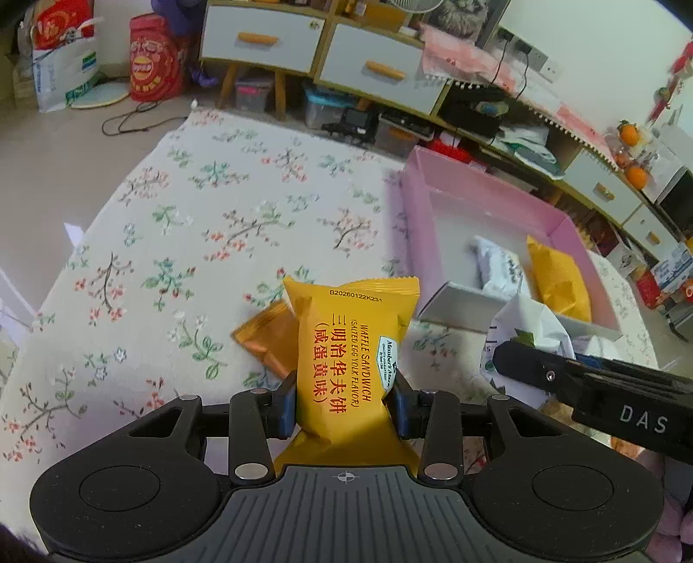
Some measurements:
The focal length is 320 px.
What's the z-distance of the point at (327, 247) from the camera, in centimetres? 25.9 cm
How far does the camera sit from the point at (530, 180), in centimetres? 100.1 cm
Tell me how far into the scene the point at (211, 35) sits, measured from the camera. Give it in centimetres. 65.5 cm
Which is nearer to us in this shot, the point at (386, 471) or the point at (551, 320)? the point at (386, 471)
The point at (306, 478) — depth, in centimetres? 5.9 cm
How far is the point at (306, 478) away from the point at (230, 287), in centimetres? 17.6 cm
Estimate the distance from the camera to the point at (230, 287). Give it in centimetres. 21.3 cm
